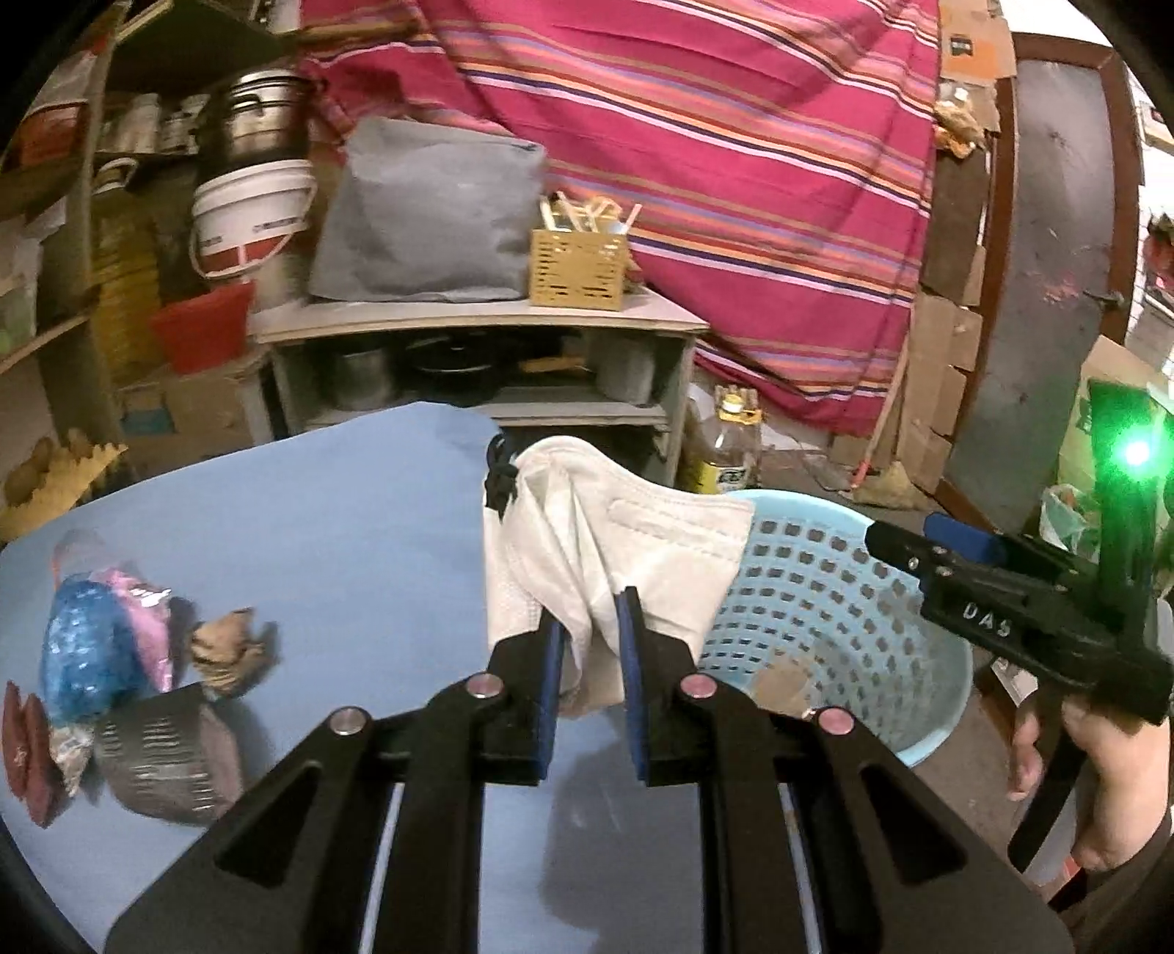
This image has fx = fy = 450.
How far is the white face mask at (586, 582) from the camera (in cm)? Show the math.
Actual size: about 7.3 cm
Opposite edges: (485, 545), (710, 628)
Size in pixels = sqrt((710 - 485)^2 + (628 - 545)^2) = 240 px
Depth = focal length * actual size / size in pixels = 450 * 7.3 / 240 = 13.7 cm
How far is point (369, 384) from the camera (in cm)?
79.3
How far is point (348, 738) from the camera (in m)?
0.058
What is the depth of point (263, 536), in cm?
29.7
